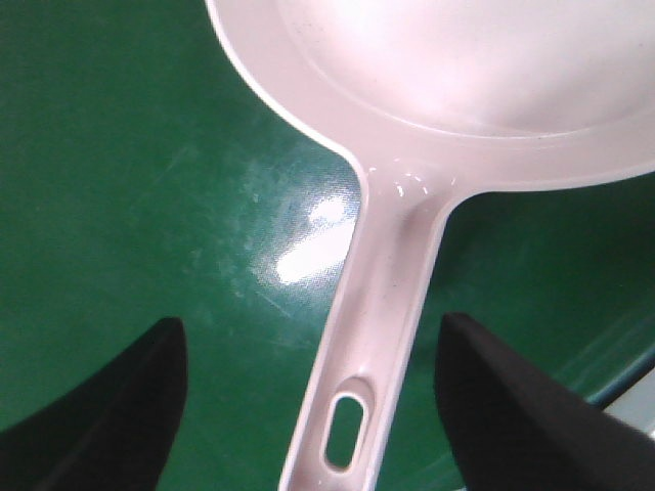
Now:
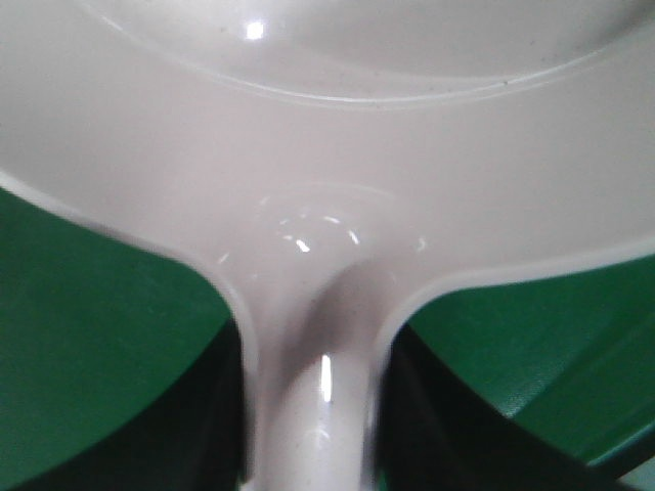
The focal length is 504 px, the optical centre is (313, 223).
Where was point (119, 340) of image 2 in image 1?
[221, 220]
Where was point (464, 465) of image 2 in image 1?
on the gripper
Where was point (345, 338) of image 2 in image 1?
on the gripper
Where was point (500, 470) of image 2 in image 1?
on the gripper
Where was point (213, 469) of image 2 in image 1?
on the gripper
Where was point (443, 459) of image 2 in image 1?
on the gripper
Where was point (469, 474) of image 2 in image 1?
on the gripper
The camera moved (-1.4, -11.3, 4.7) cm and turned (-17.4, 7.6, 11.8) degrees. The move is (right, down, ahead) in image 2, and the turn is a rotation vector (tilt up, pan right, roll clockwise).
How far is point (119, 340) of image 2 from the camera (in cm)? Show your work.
In image 1: (221, 220)
Lens distortion: small
With the camera's turn undone = (221, 220) rotated by (17.4, -7.6, -11.8) degrees = (129, 88)
Parallax in y = 88 - 340 = -252 px
Pixels from centre = 88 - 223 = -135 px
Depth = (focal length · move down - pixels from centre · move ahead) / parallax = (504 · (-11.3) - (-135) · 4.7) / (-252) = (-5695.2 - (-634.5)) / (-252) = -5060.7 / (-252) = 20.1 cm
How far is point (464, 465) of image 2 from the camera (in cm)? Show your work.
In image 1: it moves with the camera, so can't triangulate
Depth by eye ≈ 6.7 cm
